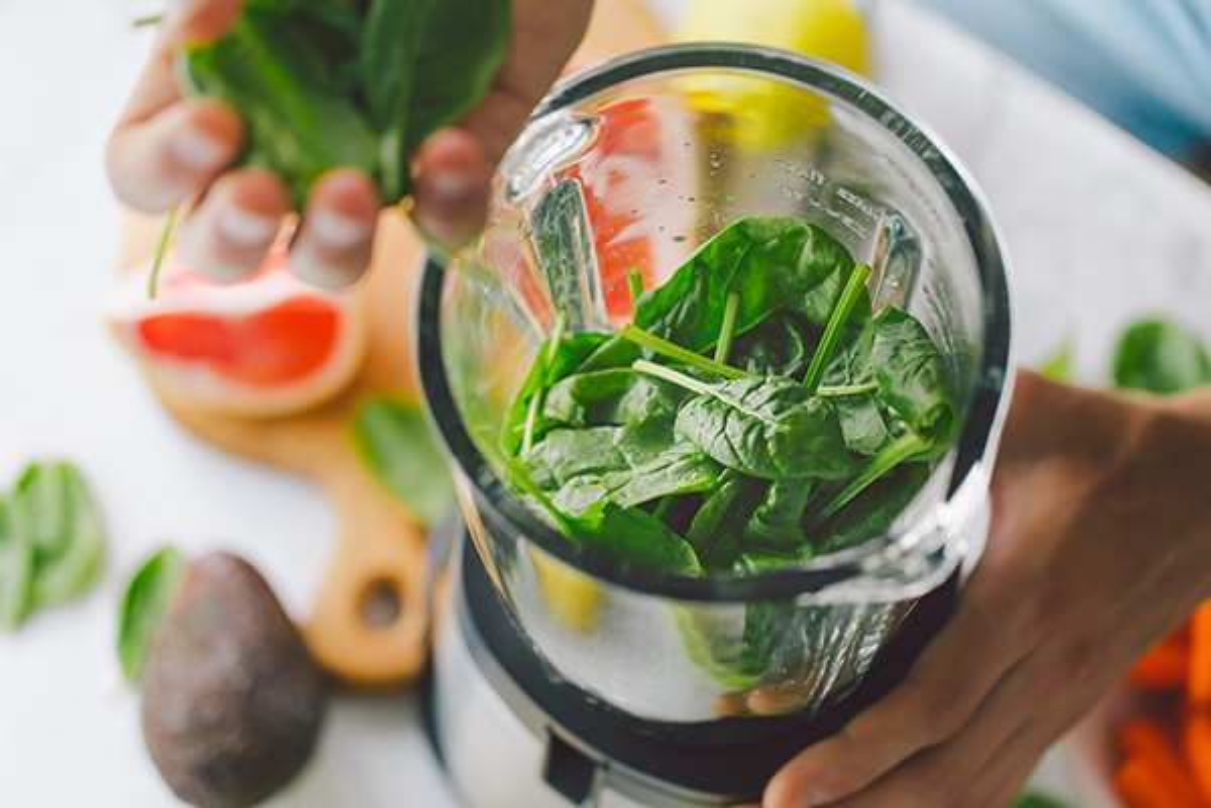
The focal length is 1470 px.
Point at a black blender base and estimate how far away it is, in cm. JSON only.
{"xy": [652, 740], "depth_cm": 42.7}
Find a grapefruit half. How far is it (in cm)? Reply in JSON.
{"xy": [241, 336], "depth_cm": 55.6}
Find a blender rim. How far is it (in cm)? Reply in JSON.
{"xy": [979, 398], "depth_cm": 34.7}
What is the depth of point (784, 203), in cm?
41.7
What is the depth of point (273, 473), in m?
0.583
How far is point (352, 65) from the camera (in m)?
0.313
